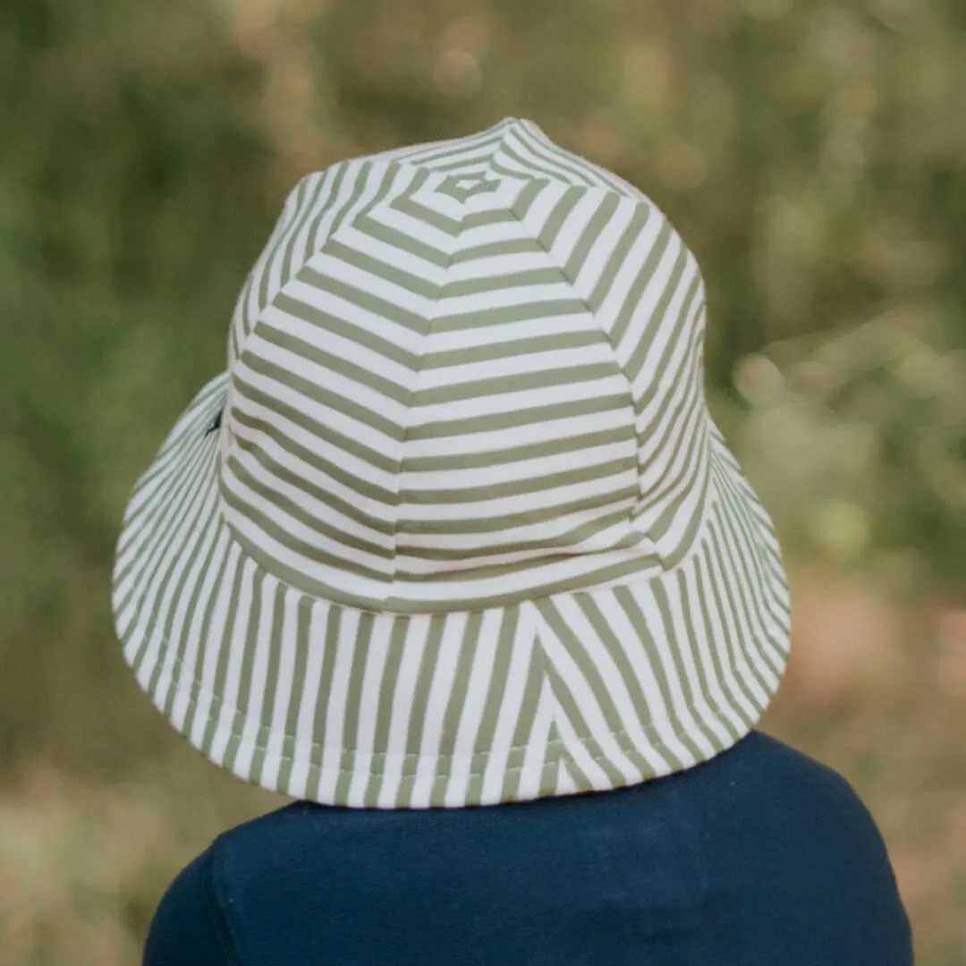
Distance between the spot at (x=417, y=683) and the khaki striped bucket hat at (x=456, y=499) please
Give it in mm. Answer in JSON. Answer: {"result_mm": 68}
If you measured straight from the hat brim at (x=451, y=664) to the hat crown at (x=469, y=382) with a ruler, what would you get? Give it in mm. Answer in JSON. Answer: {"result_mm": 101}
Looking at this photo, what's the depth of the hat brim? Give it in mm. Answer in JSON. Answer: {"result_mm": 598}
what is distance of the hat crown to the camera
Give it in mm. Answer in JSON. Answer: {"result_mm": 574}
depth from camera for the khaki striped bucket hat at (x=456, y=499)
Give it in mm. Answer in JSON. Answer: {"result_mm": 582}
How far is the spot at (x=273, y=313) to the spot at (x=334, y=487)? Give it in mm. Answer in JSON. Answer: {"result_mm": 65}
